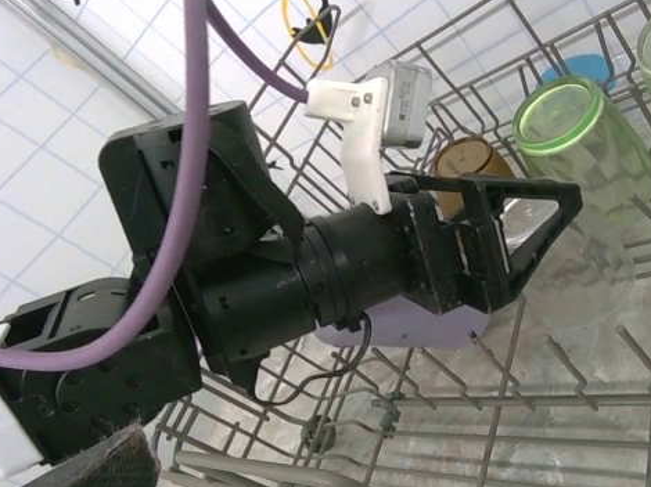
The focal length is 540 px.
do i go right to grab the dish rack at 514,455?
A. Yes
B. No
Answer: A
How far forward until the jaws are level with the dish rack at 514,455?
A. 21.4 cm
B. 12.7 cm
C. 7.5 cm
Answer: A
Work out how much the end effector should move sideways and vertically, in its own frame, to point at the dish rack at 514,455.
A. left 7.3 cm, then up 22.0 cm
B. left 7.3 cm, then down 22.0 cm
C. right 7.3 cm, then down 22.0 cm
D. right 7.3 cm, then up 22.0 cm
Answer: C
